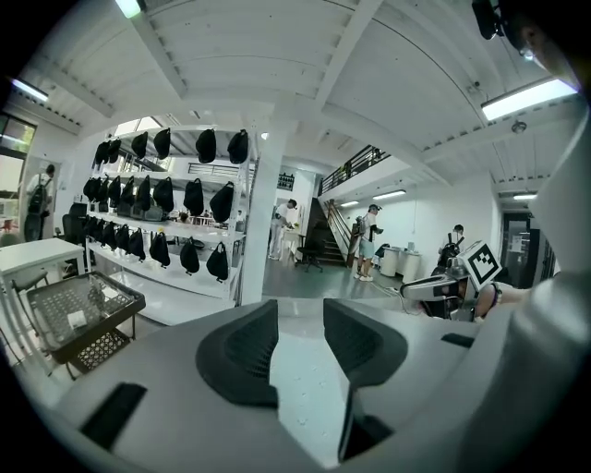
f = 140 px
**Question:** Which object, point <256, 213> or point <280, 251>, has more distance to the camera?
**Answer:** Point <280, 251>.

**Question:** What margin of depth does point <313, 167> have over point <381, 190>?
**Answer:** Roughly 3.14 meters.

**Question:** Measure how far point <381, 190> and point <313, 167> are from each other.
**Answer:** Roughly 4.26 meters.

